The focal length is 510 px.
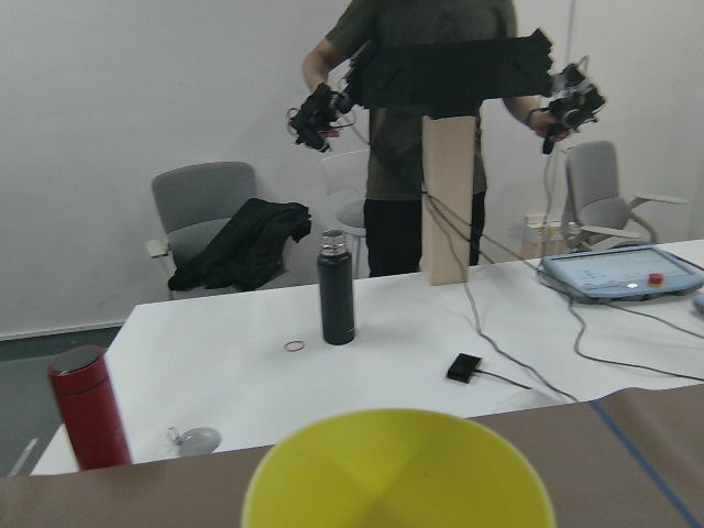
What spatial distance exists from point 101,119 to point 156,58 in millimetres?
379

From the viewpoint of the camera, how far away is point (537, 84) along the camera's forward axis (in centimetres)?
100.4

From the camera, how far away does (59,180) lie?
7.888 feet

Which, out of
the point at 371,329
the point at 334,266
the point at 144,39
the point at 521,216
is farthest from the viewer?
the point at 521,216

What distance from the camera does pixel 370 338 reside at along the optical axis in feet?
3.355

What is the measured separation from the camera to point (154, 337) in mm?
1097

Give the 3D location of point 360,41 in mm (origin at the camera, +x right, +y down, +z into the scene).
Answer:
(24, -658, 1493)

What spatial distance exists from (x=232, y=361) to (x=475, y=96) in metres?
0.701

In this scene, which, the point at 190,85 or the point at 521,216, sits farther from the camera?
the point at 521,216

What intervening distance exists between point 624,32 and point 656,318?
1825 mm

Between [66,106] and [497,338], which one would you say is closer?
[497,338]

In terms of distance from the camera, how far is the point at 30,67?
7.203ft

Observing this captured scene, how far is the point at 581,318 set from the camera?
1051 millimetres

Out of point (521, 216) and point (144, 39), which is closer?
point (144, 39)

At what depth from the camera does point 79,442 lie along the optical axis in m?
0.620

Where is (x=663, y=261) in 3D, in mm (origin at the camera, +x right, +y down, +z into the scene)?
(746, -12, 1220)

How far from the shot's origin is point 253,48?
7.346 feet

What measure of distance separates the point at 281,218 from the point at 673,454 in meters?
1.567

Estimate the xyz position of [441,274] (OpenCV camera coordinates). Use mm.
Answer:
(211, 19, 1204)

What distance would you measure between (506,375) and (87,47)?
2.217 m

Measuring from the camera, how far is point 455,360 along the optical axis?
928mm

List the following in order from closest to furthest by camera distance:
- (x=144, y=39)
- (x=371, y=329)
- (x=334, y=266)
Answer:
(x=334, y=266) → (x=371, y=329) → (x=144, y=39)

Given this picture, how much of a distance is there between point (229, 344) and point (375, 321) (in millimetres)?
306
